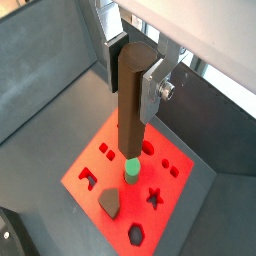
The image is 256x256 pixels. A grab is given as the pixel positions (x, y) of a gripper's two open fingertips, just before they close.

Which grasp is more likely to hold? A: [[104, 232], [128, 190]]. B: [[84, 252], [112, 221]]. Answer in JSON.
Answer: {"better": "A", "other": "finger_hits_object"}

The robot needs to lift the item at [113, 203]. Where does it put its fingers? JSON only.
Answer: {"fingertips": [[95, 210], [124, 197]]}

